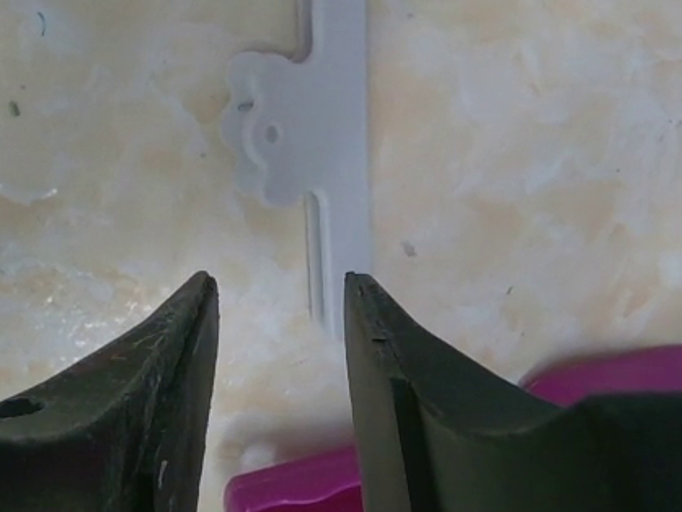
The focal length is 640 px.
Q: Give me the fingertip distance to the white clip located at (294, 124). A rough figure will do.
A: approx. 6 cm
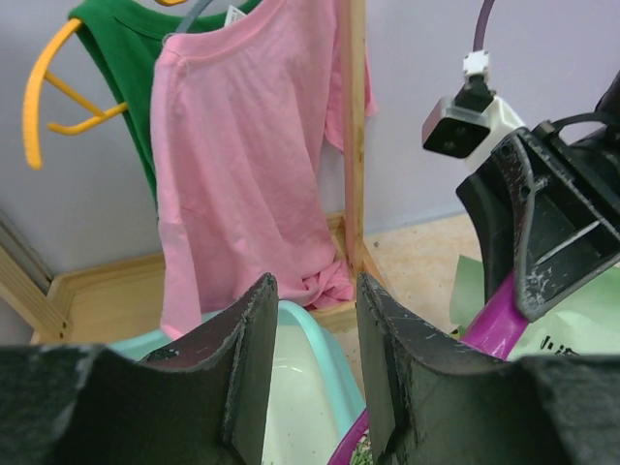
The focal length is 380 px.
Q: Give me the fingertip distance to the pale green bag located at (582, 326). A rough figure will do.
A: approx. 28 cm
